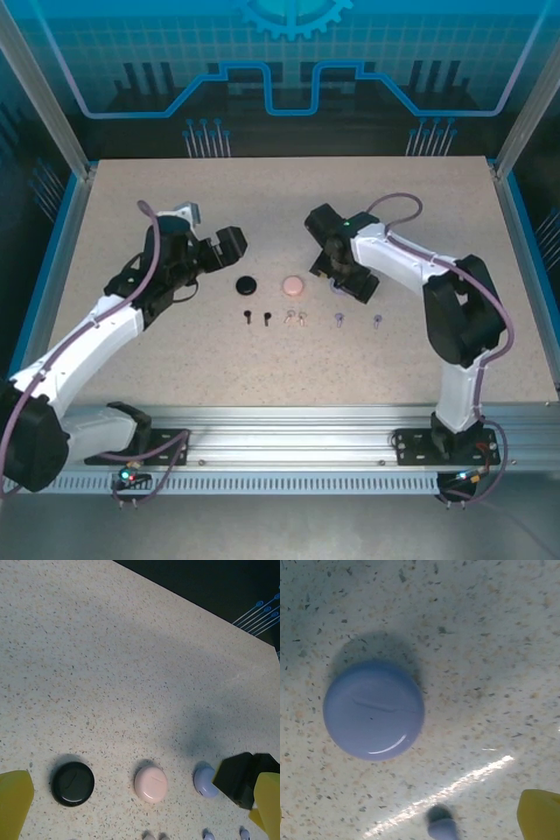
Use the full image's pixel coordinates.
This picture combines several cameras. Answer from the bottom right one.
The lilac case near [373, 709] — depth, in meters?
0.120 meters
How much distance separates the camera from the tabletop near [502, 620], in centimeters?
13.3 centimeters
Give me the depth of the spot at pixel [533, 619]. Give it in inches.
5.3 inches
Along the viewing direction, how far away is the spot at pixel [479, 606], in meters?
0.131 meters
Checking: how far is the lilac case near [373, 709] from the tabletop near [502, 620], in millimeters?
76 millimeters
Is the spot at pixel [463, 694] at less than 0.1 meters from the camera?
nope
